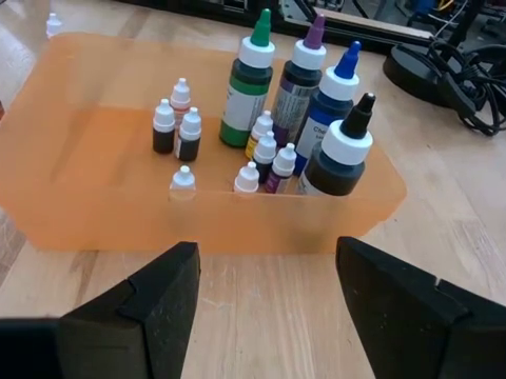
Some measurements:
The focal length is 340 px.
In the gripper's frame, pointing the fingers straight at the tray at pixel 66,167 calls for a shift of 14.5 cm to the left and 2.1 cm down.
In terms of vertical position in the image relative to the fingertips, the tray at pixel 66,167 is further up.
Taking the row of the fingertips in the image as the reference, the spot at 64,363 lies below it.
